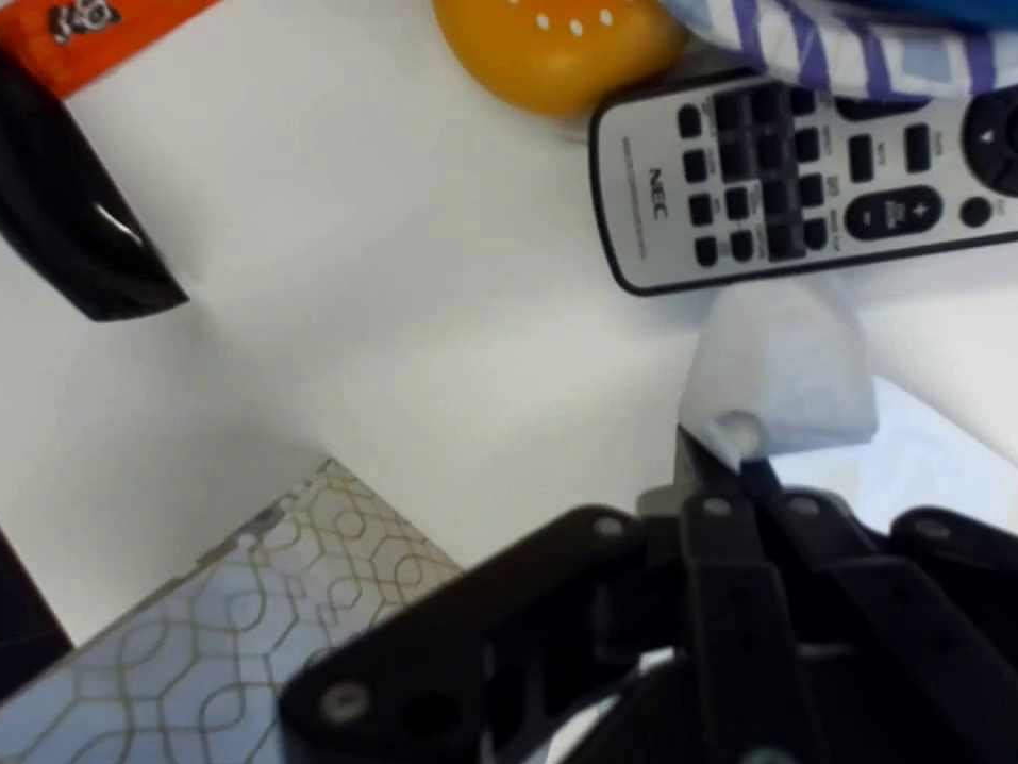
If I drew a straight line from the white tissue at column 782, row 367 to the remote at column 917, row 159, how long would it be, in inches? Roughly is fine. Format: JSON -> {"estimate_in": 3}
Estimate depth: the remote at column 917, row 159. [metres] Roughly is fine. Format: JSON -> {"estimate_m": 0.19}
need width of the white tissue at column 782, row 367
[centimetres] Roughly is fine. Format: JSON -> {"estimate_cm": 4}
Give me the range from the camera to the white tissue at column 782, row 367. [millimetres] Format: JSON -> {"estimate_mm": 155}
